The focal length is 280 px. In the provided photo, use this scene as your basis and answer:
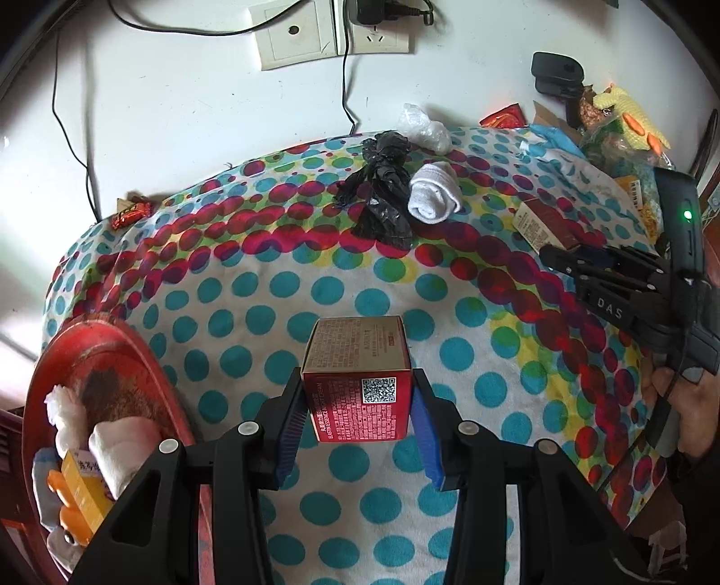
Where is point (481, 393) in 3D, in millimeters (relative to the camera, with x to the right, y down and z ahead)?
(81, 58, 163)

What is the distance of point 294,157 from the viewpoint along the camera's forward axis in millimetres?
292

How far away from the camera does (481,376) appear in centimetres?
16.9

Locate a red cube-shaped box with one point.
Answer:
[360,396]

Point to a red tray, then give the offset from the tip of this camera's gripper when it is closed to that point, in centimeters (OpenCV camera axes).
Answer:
(131, 336), offset (-16.4, -1.3, 2.0)

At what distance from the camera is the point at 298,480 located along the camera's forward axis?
143 millimetres

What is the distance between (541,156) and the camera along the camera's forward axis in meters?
0.261

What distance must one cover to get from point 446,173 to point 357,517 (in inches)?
10.16

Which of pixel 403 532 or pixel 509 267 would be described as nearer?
pixel 403 532

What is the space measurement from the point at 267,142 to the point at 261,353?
0.263 m

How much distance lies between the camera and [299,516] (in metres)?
0.131

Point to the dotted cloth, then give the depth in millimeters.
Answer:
(252, 314), 198 millimeters

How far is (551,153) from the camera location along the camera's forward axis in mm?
250

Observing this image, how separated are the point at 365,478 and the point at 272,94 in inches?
14.49

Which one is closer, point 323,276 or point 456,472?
point 456,472

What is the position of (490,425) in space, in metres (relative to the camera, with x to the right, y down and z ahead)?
(0.085, 0.077, 0.153)

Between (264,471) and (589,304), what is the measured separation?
0.629ft

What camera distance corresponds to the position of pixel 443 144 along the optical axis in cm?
27.1

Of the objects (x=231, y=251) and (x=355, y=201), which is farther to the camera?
(x=355, y=201)

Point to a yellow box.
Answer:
(83, 495)

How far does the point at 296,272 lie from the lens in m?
0.215
